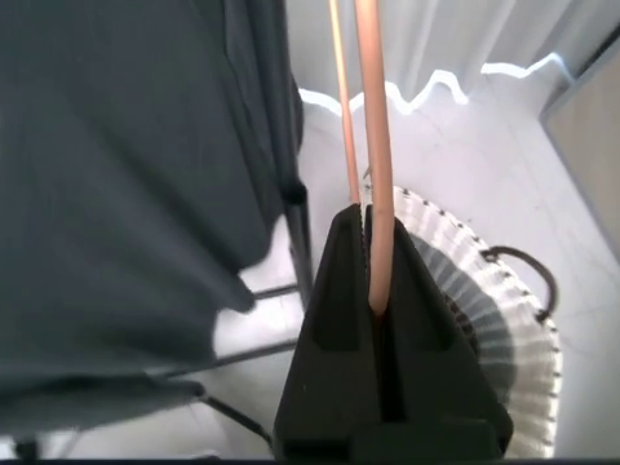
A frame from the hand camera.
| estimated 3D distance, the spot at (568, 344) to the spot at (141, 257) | 111.4 cm |
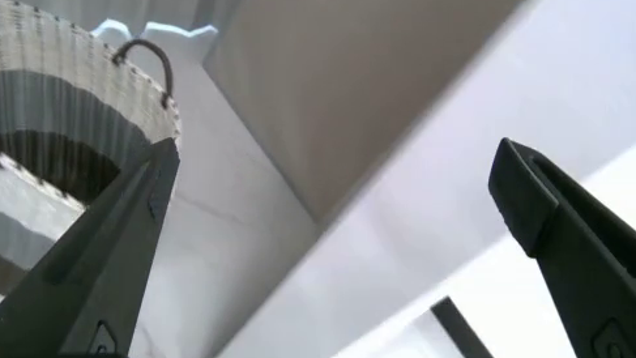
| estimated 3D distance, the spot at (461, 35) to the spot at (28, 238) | 98.9 cm |
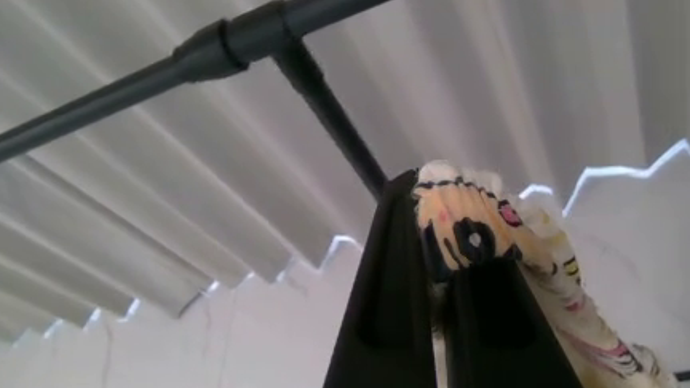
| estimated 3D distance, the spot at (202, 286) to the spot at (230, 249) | 32.8 cm |
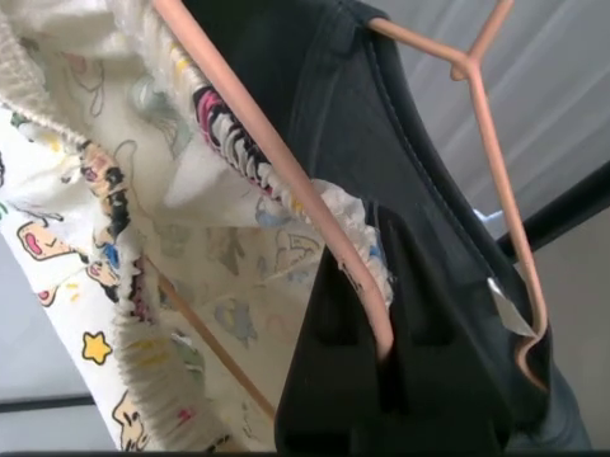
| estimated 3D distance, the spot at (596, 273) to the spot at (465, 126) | 62.5 cm |
